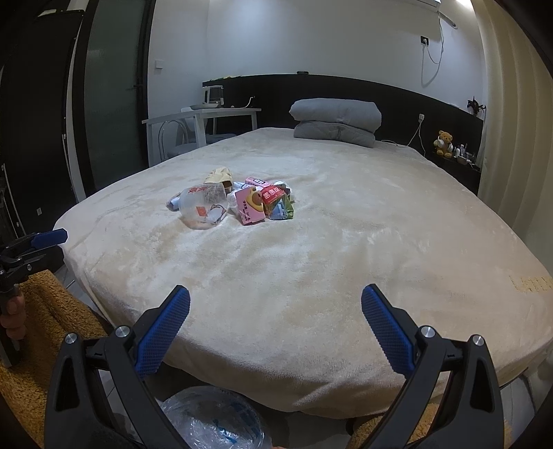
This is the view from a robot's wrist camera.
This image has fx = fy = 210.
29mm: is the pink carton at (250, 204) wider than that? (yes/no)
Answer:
Yes.
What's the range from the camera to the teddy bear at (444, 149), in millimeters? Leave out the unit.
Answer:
1385
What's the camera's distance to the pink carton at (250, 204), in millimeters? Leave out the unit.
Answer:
366
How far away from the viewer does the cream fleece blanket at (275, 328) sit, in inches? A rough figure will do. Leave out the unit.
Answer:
9
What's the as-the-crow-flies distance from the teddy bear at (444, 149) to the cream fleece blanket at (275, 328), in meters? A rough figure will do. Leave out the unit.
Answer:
2.15
